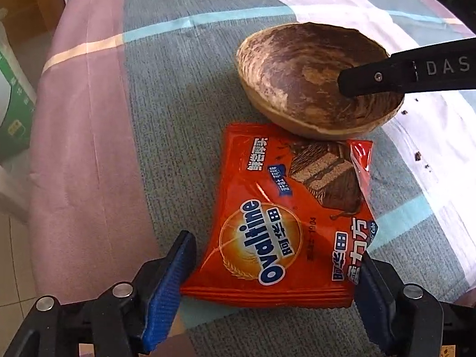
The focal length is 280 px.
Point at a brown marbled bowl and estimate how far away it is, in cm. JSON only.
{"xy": [306, 85], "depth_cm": 17.8}
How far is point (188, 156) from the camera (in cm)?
15.0
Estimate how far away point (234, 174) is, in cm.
11.9
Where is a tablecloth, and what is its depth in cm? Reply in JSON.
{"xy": [165, 63], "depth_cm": 18.5}
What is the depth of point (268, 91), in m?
0.168
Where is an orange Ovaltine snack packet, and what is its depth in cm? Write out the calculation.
Pixel: (287, 222)
Edges: (215, 208), (374, 236)
Size in pixels = √((374 - 215)² + (236 - 208)²) = 161 px
True size ≈ 6.3 cm
Distance = focal length · true size / size in pixels = 280 · 6.3 / 161 = 11.0 cm
